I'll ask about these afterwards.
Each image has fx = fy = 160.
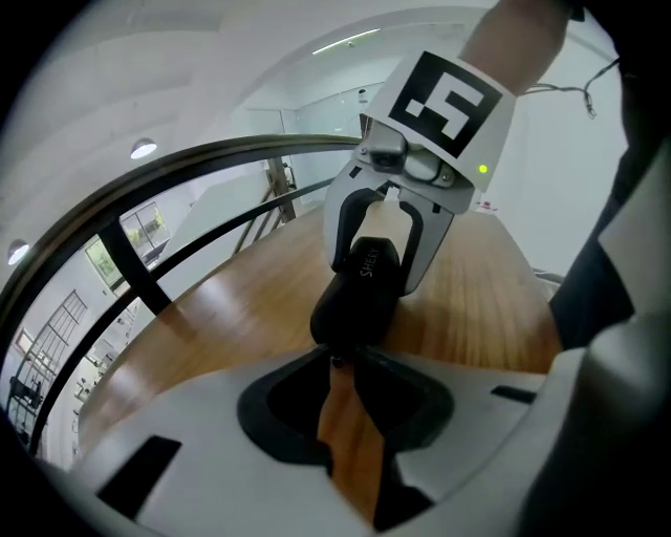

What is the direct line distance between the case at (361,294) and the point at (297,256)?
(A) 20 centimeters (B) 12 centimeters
A
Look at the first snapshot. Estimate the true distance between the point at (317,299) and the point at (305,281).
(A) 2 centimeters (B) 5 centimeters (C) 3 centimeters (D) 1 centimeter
B
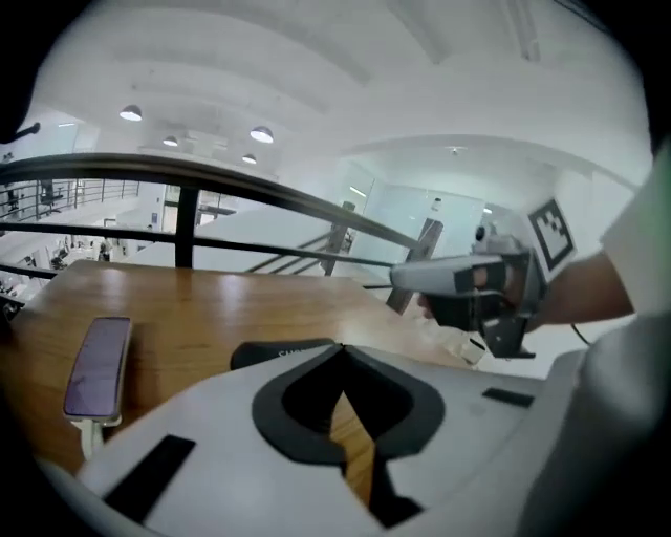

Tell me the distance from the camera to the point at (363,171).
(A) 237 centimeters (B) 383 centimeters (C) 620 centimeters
B
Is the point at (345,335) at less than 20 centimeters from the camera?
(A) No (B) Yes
A
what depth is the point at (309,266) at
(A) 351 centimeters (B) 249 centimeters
B
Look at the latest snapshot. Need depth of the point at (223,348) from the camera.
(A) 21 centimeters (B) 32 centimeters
A
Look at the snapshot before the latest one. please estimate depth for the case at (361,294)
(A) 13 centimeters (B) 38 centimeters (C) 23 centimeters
A
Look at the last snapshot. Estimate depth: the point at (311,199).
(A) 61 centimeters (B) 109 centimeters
A
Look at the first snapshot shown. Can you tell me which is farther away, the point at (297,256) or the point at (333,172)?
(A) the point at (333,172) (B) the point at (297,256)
A
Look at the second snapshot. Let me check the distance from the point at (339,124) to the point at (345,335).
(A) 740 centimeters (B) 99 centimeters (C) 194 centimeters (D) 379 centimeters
D
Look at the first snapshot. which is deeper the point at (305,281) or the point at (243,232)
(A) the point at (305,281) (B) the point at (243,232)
B
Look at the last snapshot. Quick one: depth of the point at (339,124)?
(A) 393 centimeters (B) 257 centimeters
B
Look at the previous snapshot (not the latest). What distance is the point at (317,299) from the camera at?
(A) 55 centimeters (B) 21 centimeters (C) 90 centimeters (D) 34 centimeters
B
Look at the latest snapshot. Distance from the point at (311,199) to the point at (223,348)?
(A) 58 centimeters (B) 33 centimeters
A
